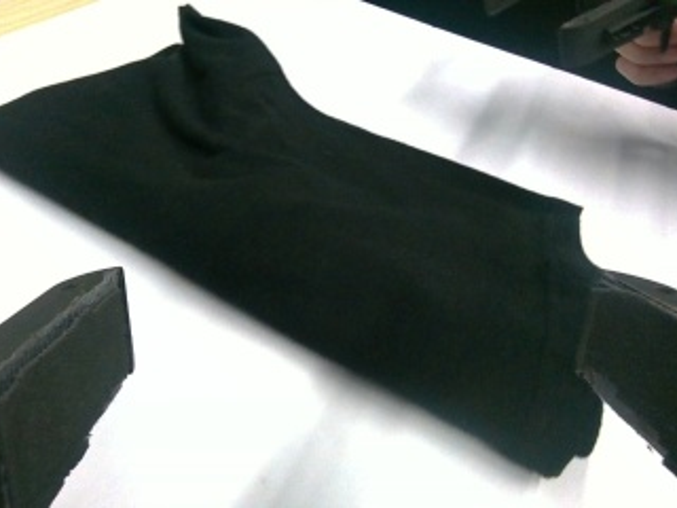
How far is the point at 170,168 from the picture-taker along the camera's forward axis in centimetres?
24.0

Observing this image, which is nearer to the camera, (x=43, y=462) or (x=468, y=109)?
(x=43, y=462)

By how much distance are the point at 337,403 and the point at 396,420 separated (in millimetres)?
26

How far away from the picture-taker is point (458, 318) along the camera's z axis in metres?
0.229

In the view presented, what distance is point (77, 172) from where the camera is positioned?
0.238 meters

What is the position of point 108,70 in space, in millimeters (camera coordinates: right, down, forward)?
(-147, -117, 284)

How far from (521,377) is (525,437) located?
1.08 inches

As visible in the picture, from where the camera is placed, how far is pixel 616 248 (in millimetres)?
297

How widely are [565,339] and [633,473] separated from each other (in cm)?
6.1

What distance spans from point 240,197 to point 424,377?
12.0 centimetres

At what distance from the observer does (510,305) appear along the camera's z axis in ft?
0.794

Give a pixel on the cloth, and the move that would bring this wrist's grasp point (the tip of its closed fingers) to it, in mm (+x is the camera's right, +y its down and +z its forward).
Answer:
(288,231), offset (-27, -18, 105)

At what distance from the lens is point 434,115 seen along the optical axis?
0.363 meters

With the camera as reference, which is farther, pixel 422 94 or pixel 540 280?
pixel 422 94

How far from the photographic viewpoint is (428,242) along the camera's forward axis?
0.257 metres

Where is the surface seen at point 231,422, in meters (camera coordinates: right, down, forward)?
(-0.043, 0.067, 0.180)

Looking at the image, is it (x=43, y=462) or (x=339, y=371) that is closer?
(x=43, y=462)

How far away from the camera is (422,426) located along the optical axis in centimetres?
19.4
